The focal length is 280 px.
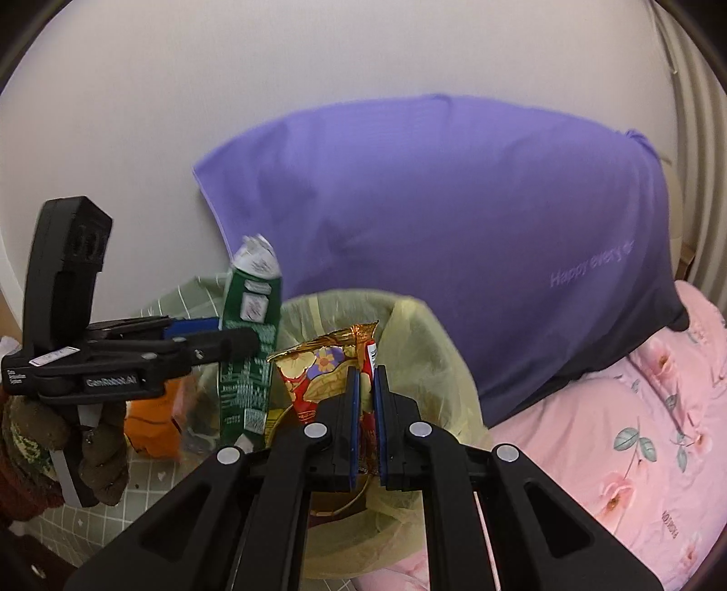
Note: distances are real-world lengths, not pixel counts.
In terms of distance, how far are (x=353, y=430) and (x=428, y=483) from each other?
1.19 inches

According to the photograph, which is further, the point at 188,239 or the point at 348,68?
the point at 188,239

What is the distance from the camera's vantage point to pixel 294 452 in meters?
0.07

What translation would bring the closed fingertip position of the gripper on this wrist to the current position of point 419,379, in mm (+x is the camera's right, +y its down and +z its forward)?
(33, 7, 30)

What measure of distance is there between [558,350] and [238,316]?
0.46 meters

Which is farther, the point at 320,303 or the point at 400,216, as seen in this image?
the point at 400,216

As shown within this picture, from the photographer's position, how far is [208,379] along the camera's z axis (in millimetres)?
207

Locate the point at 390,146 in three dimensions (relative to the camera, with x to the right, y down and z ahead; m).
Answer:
(0.033, -0.179, 0.276)

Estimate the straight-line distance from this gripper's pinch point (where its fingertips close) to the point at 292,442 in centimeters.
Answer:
6.0

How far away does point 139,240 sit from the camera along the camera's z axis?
339 mm

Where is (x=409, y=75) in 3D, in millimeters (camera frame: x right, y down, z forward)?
(71, -344, 307)

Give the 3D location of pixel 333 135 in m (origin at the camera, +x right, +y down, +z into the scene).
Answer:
(-0.032, -0.198, 0.280)

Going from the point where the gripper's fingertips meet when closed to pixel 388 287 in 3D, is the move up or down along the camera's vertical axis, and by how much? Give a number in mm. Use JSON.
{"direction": "up", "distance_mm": 57}

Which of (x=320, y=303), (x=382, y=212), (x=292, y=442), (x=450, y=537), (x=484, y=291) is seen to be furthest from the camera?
(x=484, y=291)

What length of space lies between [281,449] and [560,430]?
18.25 inches

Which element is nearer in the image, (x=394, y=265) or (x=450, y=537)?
(x=450, y=537)

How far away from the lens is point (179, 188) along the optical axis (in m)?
0.32

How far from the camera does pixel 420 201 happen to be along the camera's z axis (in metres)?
0.28

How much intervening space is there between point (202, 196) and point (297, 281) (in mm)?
216

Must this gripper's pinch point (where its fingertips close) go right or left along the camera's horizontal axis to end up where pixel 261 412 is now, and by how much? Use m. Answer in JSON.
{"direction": "left", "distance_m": 0.067}

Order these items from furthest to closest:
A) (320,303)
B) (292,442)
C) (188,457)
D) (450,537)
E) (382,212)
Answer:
1. (382,212)
2. (320,303)
3. (188,457)
4. (292,442)
5. (450,537)

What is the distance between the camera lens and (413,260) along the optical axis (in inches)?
11.82

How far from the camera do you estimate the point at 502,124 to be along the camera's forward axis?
297mm

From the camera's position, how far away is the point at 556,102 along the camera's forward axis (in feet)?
1.18

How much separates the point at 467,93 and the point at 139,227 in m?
0.57

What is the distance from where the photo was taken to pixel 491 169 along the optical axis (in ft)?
0.95

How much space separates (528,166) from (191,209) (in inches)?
19.16
